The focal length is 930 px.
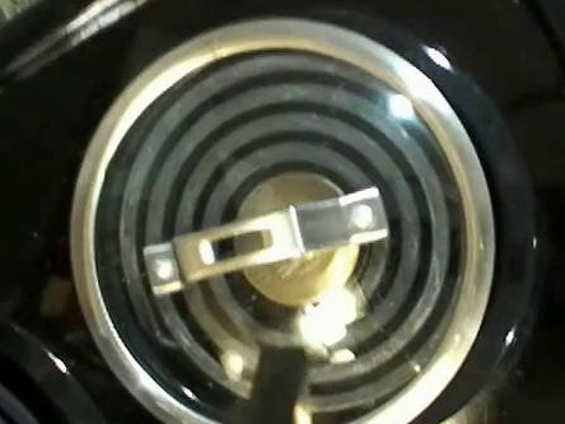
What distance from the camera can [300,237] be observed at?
1.095 feet

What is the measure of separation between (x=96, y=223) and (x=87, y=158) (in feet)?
0.088

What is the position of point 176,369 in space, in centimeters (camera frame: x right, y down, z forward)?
(-4.4, 6.6, 39.4)

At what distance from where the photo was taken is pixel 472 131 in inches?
14.02

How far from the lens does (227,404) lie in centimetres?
38.3

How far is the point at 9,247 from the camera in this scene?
1.411 ft

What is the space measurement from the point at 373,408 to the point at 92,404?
0.131 m

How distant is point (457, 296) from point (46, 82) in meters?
0.201

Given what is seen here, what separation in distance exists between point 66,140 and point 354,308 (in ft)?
0.485

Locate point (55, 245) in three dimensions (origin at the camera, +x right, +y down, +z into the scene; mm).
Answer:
(-98, 15, 423)

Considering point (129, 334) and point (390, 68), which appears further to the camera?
point (129, 334)

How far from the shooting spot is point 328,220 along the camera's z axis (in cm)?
34.4

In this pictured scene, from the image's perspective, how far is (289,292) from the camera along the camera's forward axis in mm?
373

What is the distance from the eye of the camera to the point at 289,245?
33.3 centimetres

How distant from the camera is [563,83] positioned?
35.8 centimetres

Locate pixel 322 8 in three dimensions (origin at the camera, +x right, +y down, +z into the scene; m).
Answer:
(0.017, -0.081, 0.385)

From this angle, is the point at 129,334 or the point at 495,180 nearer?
the point at 495,180

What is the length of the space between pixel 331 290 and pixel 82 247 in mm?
108

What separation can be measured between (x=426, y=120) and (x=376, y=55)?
32mm

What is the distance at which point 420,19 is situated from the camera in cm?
37.5
